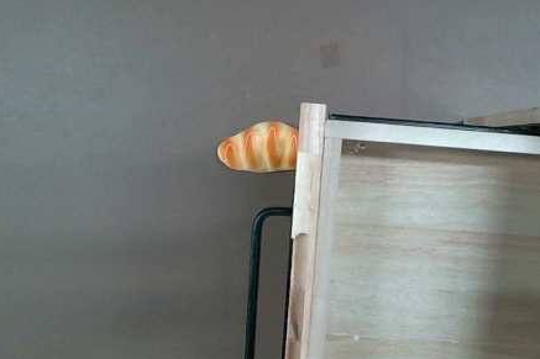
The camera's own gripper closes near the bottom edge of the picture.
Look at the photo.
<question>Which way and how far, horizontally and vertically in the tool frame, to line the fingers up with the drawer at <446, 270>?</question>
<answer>5 in right, 2 in down.</answer>
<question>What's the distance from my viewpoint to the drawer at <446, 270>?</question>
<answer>17 in.</answer>
